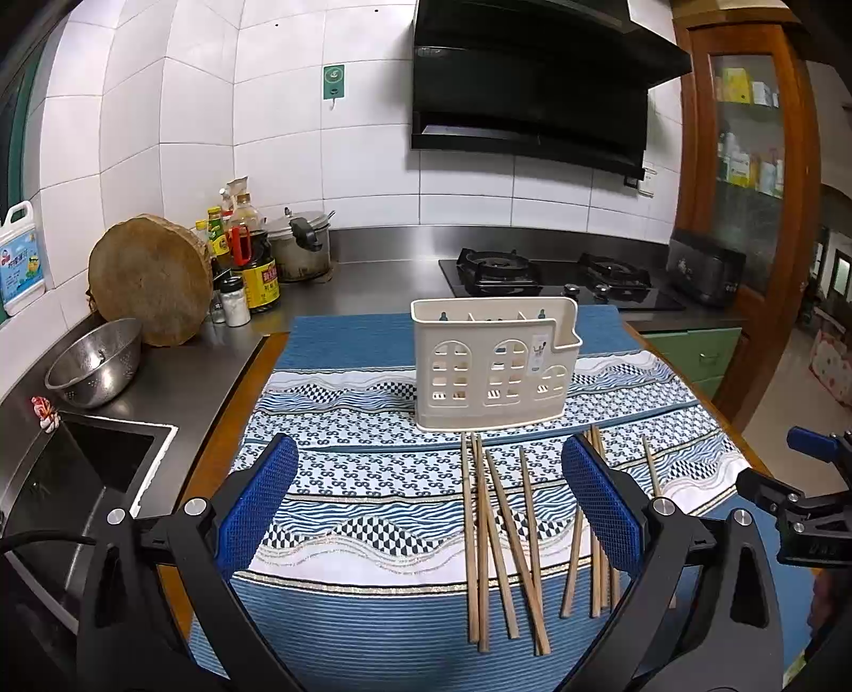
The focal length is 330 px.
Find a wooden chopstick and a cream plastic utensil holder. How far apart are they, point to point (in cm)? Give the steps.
Wooden chopstick: pixel (527, 585), depth: about 20.8 cm
Cream plastic utensil holder: pixel (495, 361), depth: about 33.7 cm
Offset across the image: about 18.1 cm
Depth offset = 33.7 - 20.8 = 12.9 cm
Straight-line distance = sqrt(offset across the image^2 + depth offset^2) = sqrt(18.1^2 + 12.9^2) = 22.2 cm
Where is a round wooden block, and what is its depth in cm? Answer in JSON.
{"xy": [164, 253], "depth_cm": 47.6}
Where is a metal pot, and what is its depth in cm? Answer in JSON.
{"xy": [297, 239], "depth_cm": 79.3}
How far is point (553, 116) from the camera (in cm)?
83.8
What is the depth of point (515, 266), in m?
0.88
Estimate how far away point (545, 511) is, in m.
0.28
